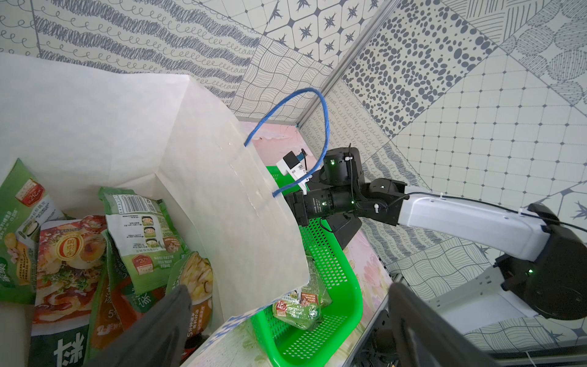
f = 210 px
How far am I from the black-banded packet located at [63, 346], measured at the fingertips? Roughly is fine. Don't use digits. thirty centimetres
